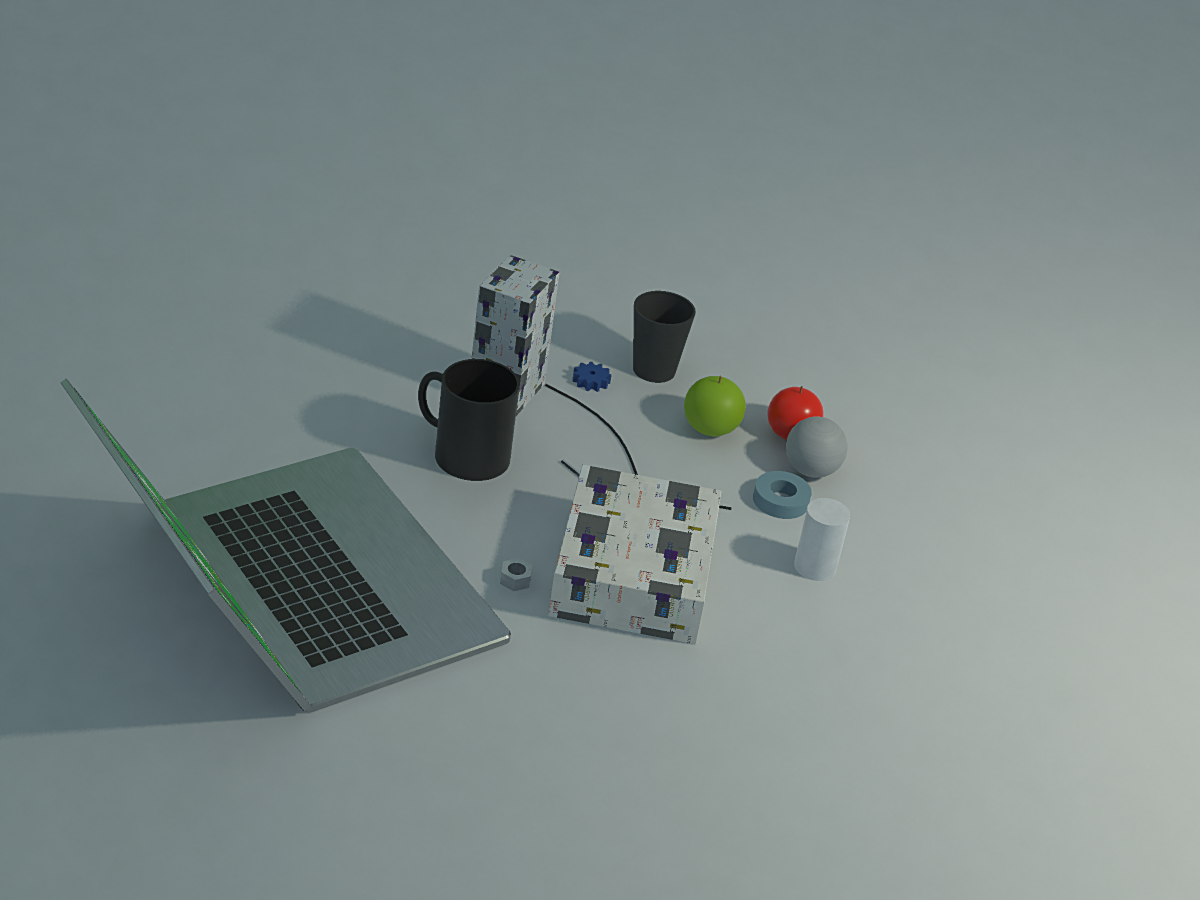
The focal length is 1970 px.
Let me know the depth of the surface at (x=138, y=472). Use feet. 6.6 feet.
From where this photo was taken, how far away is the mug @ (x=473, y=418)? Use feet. 7.3 feet.
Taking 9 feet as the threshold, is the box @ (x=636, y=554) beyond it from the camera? No.
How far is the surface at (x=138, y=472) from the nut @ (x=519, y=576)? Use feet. 1.4 feet.
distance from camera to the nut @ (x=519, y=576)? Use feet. 7.0 feet.
